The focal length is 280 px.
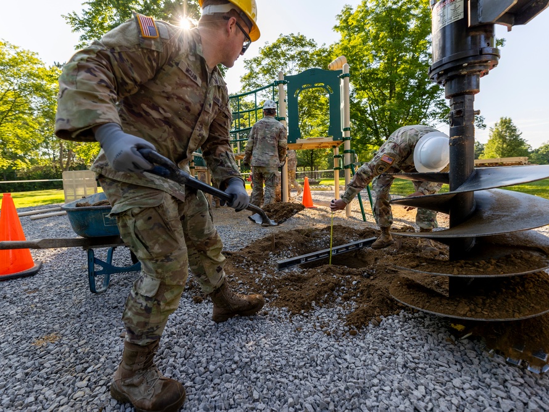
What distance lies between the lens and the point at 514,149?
124 feet

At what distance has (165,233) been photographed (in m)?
1.46

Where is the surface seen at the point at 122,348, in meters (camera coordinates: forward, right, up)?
(2.04, -1.11, -1.04)

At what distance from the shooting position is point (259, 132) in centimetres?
667

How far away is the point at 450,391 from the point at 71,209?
3180mm

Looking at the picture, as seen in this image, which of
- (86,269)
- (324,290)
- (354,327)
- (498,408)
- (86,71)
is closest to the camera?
(86,71)

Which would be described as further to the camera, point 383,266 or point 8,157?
point 8,157

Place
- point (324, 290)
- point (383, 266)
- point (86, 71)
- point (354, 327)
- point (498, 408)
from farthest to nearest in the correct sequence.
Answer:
point (383, 266) → point (324, 290) → point (354, 327) → point (498, 408) → point (86, 71)

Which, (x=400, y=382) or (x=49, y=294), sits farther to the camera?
(x=49, y=294)

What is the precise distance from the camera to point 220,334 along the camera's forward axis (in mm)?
2153

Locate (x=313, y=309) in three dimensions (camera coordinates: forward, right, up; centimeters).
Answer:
(248, 34, -91)

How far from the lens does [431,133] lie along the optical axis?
134 inches

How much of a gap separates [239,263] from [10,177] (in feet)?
121

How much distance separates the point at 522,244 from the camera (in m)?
1.85

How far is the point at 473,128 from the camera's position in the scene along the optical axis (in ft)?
5.79

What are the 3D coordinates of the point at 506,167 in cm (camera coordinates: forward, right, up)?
(184, 148, 25)

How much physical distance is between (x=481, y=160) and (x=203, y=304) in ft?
54.2

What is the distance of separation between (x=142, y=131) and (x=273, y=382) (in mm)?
1605

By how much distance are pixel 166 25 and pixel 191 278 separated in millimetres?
2436

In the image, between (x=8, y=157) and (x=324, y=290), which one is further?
(x=8, y=157)

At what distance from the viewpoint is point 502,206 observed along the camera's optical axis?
75.2 inches

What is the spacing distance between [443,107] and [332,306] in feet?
48.6

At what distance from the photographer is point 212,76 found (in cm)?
176
